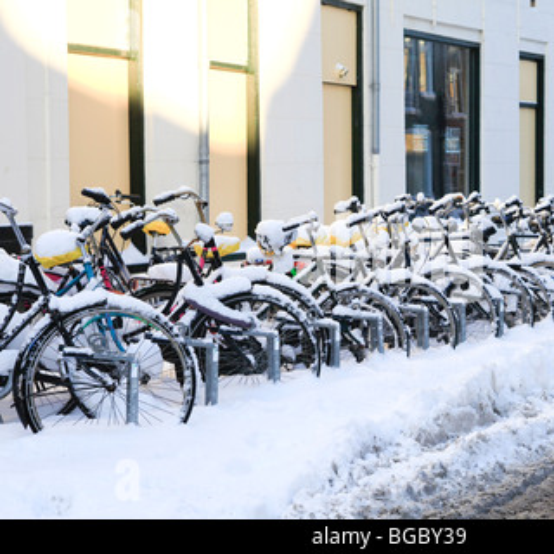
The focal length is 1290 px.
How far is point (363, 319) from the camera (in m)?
8.320
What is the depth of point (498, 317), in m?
9.477
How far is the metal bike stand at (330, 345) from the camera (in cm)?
784.0
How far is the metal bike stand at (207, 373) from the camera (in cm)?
676.2
